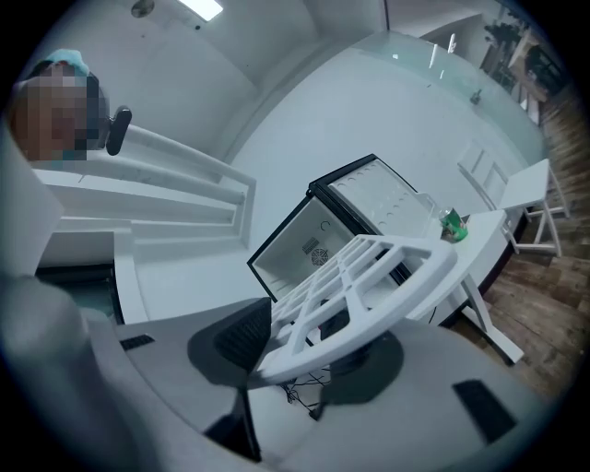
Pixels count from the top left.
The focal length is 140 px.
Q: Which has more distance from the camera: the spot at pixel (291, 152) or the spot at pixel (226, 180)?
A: The spot at pixel (226, 180).
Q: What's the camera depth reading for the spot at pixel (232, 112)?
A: 1331 millimeters.
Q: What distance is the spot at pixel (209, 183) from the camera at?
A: 973 millimeters.
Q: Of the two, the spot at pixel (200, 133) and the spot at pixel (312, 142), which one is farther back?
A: The spot at pixel (200, 133).
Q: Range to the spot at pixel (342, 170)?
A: 454 millimeters.
